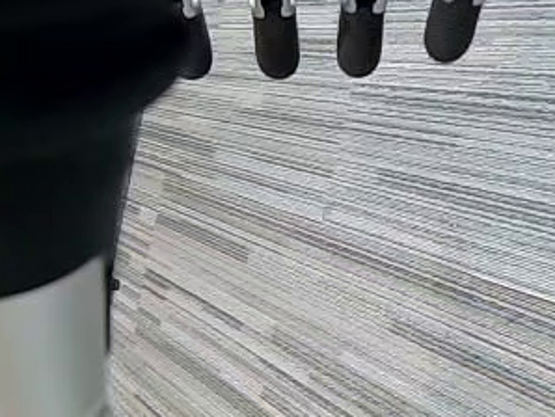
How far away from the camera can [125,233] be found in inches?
45.82

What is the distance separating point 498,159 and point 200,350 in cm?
57.2

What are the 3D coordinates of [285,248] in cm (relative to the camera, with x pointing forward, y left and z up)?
(86.3, -1.3, -6.0)

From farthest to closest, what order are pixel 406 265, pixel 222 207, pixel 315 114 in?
pixel 222 207
pixel 315 114
pixel 406 265

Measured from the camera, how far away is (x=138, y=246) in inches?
44.31

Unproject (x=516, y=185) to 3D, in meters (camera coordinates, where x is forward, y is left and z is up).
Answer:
(0.640, -0.258, 0.025)

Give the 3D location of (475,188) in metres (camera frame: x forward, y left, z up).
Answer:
(0.671, -0.225, 0.022)

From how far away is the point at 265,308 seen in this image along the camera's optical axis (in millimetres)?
880

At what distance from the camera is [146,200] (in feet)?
3.69

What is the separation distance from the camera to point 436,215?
70.3cm

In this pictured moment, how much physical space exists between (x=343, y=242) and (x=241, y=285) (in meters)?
0.21

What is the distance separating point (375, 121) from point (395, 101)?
0.04 meters

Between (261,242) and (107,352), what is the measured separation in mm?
823

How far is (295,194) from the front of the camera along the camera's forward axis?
86.0 cm

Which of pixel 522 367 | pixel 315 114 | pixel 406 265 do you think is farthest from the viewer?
pixel 315 114

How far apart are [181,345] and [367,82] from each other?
1.791 ft

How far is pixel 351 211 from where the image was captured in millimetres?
789

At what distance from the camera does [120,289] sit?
45.77 inches

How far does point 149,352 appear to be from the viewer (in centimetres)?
106.7

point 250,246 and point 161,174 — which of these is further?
point 161,174

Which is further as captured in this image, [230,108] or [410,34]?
[230,108]

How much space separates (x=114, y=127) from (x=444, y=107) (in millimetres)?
694
